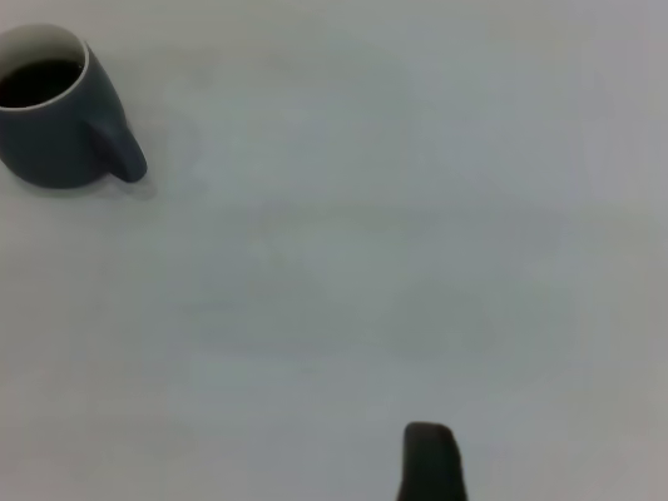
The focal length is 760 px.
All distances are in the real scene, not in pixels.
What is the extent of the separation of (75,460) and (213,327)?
133 millimetres

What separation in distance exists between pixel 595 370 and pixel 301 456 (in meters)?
0.227

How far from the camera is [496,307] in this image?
0.592 meters

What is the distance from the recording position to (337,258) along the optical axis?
60.9cm

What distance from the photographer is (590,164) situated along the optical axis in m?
0.663

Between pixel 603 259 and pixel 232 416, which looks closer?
pixel 232 416

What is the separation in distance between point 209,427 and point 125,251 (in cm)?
16.3

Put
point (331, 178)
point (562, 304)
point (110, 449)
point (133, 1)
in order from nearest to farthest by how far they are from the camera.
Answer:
1. point (110, 449)
2. point (562, 304)
3. point (331, 178)
4. point (133, 1)

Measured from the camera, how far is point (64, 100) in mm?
533

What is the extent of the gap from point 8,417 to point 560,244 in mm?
439

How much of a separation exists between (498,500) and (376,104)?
353mm

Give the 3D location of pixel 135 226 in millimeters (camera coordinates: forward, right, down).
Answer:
(618, -161, -20)

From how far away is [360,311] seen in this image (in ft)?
1.925

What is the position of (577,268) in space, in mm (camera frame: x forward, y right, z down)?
(612, 193, 15)

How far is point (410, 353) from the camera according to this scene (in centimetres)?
57.0

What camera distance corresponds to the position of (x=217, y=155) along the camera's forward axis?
25.80 inches

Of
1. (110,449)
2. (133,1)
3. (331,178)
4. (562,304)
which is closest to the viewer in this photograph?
(110,449)

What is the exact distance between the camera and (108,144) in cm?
57.4

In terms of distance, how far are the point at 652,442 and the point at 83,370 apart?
0.410m

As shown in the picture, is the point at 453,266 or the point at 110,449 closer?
the point at 110,449

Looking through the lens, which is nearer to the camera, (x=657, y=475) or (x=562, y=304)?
(x=657, y=475)

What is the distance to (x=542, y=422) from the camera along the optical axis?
548mm

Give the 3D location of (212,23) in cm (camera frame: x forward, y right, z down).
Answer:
(73.1, -11.6, -21.6)
